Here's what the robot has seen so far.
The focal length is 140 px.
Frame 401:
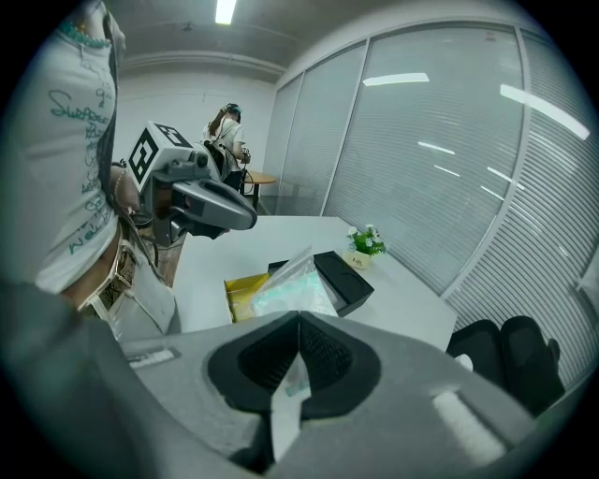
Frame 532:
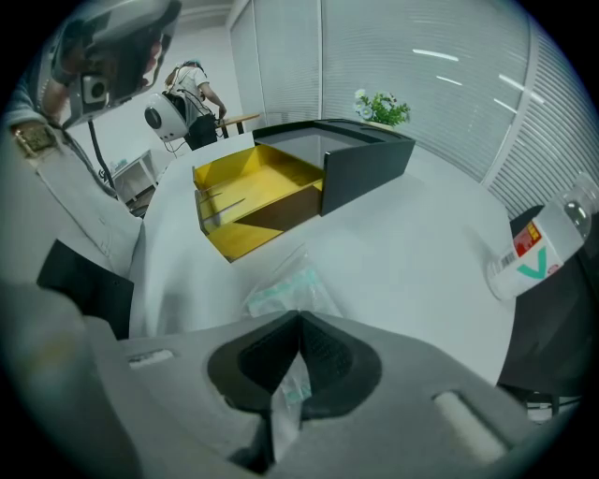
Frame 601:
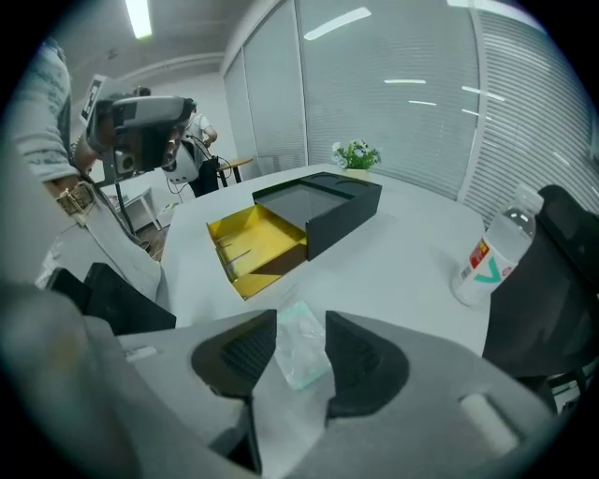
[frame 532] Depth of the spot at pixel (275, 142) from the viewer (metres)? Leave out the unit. 0.205
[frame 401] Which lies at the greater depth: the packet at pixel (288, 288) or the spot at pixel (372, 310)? spot at pixel (372, 310)
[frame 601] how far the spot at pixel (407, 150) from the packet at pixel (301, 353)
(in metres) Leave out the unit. 0.916
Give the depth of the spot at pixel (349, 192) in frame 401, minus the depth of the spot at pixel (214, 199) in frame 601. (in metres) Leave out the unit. 0.503
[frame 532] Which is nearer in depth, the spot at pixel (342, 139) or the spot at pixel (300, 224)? spot at pixel (300, 224)
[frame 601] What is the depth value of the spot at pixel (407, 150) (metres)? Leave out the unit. 0.555
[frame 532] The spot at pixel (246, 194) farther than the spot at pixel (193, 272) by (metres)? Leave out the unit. 0.076
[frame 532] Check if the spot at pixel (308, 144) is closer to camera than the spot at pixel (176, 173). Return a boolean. True
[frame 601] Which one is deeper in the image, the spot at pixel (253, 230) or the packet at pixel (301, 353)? spot at pixel (253, 230)
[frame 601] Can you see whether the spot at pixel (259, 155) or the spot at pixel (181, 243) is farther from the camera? spot at pixel (259, 155)
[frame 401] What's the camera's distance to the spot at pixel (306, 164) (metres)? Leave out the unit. 1.506
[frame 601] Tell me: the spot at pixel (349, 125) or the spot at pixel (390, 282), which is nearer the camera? spot at pixel (390, 282)
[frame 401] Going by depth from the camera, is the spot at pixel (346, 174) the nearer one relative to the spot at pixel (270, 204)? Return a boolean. True
